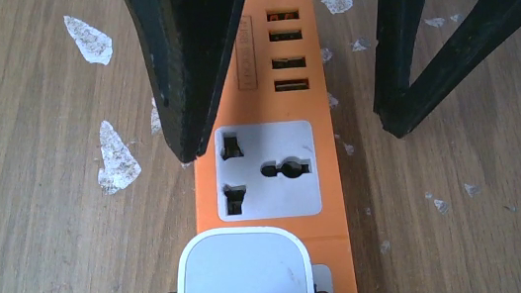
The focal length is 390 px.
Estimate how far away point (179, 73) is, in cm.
8.1
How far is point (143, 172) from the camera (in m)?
0.16
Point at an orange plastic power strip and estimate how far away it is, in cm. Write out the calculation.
Position in the image: (262, 93)
Edge pixels: (195, 171), (335, 150)
Apparent size = √((335 - 195)² + (171 - 150)²) = 142 px
Actual size ≈ 4.8 cm
Distance from the camera = focal length × actual size / apparent size = 390 × 4.8 / 142 = 13.2 cm
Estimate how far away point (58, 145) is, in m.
0.17
